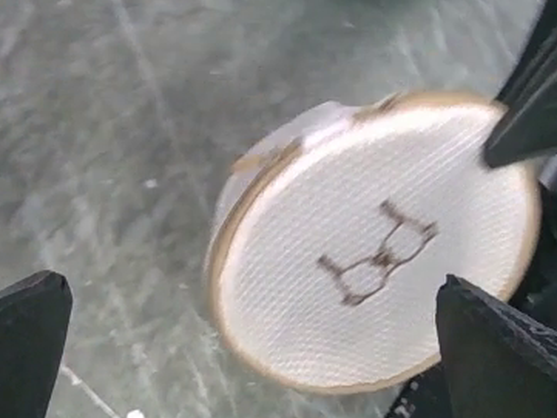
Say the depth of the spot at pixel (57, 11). 42.6 centimeters.
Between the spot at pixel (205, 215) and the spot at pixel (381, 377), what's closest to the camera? The spot at pixel (381, 377).
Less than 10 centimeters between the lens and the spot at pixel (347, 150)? No.
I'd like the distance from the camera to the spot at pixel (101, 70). 43.0 centimeters.
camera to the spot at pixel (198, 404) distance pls 39.9 centimeters.
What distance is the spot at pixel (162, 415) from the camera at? 38.8 centimeters.
